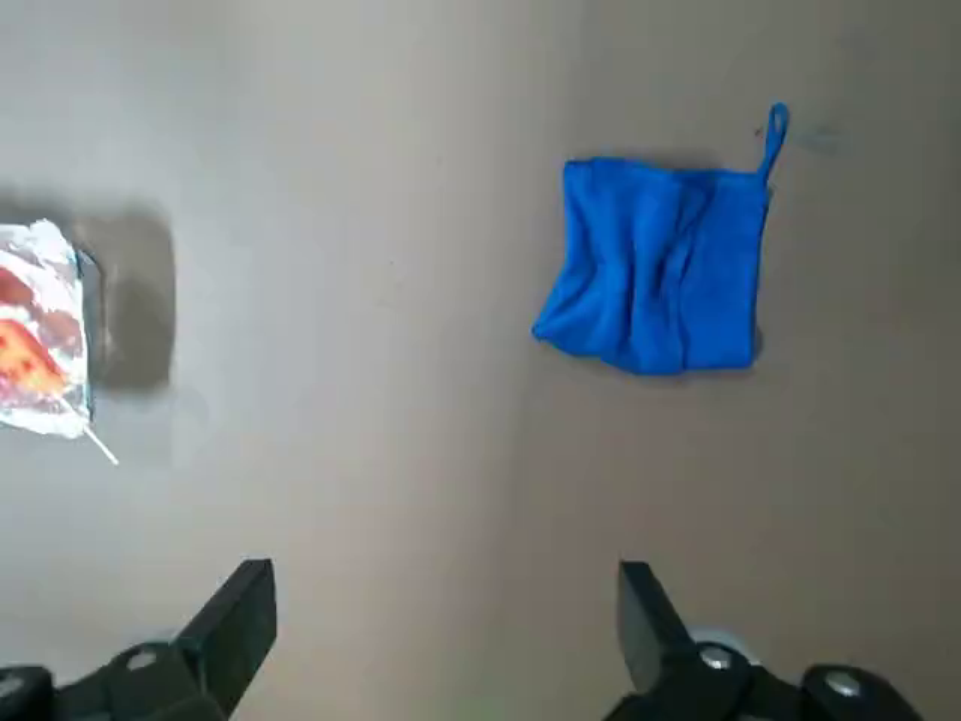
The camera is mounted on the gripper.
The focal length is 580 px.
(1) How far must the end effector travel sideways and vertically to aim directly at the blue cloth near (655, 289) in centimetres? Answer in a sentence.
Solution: To point right at the blue cloth, I need to shift 13.2 cm to the right and 7.7 cm up.
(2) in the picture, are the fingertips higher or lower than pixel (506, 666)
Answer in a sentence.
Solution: In the picture, the fingertips appear higher than pixel (506, 666).
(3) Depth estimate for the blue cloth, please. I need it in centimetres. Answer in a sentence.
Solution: The distance from the camera to the blue cloth is 41.9 cm.
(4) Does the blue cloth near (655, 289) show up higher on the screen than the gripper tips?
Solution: Yes.
